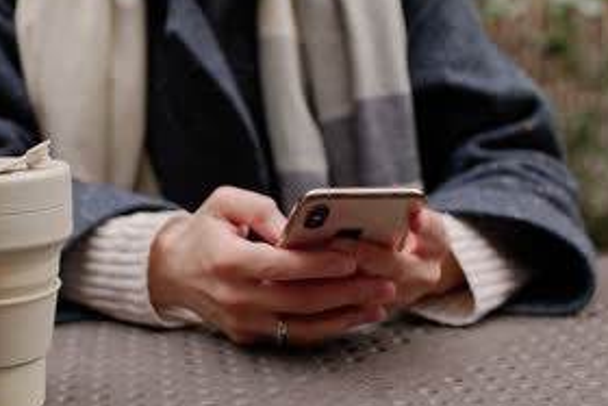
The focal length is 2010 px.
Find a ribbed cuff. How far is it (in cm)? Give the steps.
Pixel: (120, 272)
Opposite edges: (96, 229), (157, 326)
Size in the image = sqrt((157 - 96)^2 + (326 - 229)^2) = 115 px
Real size: about 7.2 cm
Distance from the camera = focal length * real size / size in the image = 2010 * 7.2 / 115 = 125.8 cm
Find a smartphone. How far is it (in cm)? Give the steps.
Pixel: (350, 216)
Opposite edges: (285, 229), (424, 200)
Size in the image = sqrt((424 - 285)^2 + (229 - 200)^2) = 142 px
Real size: about 7.7 cm
Distance from the camera = focal length * real size / size in the image = 2010 * 7.7 / 142 = 109.0 cm
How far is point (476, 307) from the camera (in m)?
1.228
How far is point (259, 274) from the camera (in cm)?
113.8
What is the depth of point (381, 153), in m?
1.410
